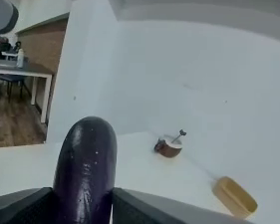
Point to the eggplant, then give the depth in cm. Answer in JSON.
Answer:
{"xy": [83, 189], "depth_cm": 8.8}

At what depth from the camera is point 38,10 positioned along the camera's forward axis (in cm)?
198.5

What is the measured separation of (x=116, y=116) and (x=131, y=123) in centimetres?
12.4

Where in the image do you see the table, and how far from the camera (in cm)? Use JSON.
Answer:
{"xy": [9, 154], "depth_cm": 28.8}

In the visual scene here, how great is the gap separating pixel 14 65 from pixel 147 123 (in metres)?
1.878

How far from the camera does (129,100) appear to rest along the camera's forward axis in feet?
3.066

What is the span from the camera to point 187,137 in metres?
0.721

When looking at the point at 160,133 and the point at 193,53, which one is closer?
the point at 193,53

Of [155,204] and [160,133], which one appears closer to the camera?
[155,204]

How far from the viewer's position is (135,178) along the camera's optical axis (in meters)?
0.451

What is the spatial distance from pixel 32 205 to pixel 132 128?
2.804ft

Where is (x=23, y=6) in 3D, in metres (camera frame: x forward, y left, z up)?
(3.076, 3.223, 3.387)

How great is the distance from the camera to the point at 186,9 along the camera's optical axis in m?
0.698

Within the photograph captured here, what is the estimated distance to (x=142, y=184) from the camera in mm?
437

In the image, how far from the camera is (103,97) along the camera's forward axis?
108.8 cm

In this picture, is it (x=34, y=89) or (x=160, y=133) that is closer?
(x=160, y=133)

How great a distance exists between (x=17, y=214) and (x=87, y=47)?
102.7 centimetres

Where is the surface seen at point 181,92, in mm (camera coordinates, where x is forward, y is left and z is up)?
(747, -194, 93)

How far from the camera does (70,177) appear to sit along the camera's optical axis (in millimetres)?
89
